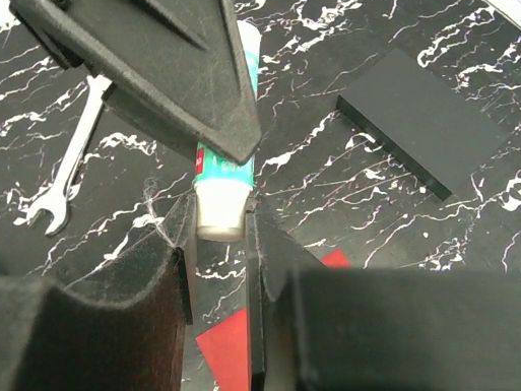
i need the depth for the glue stick
(1) 7.8 centimetres (2) 24.7 centimetres (3) 44.0 centimetres (4) 13.9 centimetres
(4) 13.9 centimetres
Estimate depth: the black block located at (433, 129).
(1) 47.1 centimetres (2) 23.6 centimetres (3) 187.5 centimetres (4) 94.0 centimetres
(1) 47.1 centimetres
Let me check the distance from the black block located at (433, 129) to the wrench located at (53, 202).
(1) 77.7 centimetres (2) 41.6 centimetres
(2) 41.6 centimetres
Determine the length of the black block located at (433, 129).
(1) 4.5 centimetres (2) 15.6 centimetres (3) 29.2 centimetres (4) 8.3 centimetres
(2) 15.6 centimetres
